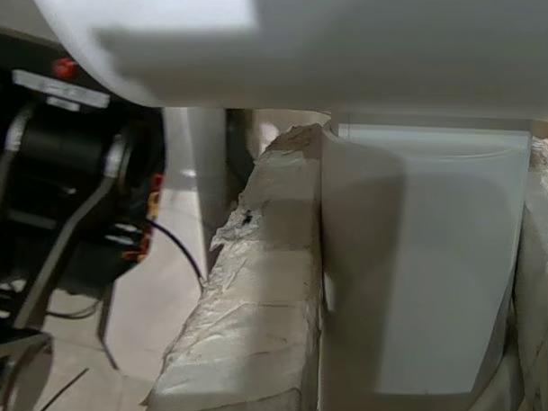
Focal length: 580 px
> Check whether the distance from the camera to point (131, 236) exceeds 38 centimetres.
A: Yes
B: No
A
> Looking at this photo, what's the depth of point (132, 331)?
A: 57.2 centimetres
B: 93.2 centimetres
B
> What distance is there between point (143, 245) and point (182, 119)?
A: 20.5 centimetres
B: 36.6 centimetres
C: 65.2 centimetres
A
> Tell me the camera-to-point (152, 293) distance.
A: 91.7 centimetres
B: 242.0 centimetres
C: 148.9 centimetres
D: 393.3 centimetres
A
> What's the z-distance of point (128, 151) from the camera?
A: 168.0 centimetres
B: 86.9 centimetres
B
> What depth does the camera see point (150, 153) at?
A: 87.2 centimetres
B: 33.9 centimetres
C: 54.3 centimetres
A
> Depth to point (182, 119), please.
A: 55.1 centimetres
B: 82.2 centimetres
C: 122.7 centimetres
B
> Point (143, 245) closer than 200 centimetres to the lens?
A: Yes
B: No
A
